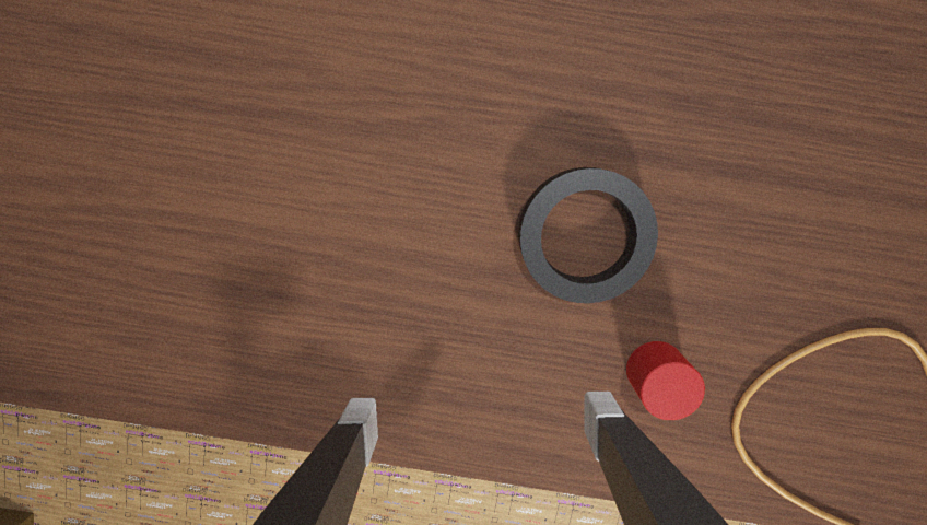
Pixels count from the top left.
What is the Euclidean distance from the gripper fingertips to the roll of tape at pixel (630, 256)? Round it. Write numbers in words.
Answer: Thirty centimetres.
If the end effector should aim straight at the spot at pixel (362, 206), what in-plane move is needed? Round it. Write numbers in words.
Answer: Nine centimetres to the left; four centimetres up.
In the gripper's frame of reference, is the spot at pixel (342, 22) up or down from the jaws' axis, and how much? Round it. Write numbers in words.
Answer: Nineteen centimetres up.
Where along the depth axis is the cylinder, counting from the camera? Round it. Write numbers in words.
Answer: Forty-four centimetres.
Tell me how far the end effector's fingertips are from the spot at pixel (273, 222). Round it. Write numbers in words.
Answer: Thirty-five centimetres.
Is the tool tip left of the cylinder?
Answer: Yes.
